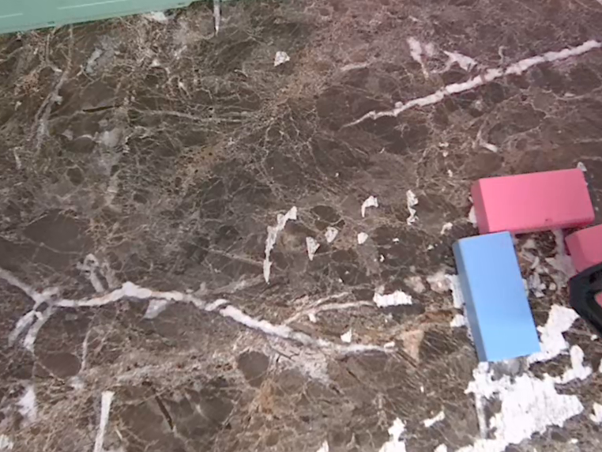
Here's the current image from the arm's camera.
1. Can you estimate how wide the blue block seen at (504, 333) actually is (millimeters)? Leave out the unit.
33
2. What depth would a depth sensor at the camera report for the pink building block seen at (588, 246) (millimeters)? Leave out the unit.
285
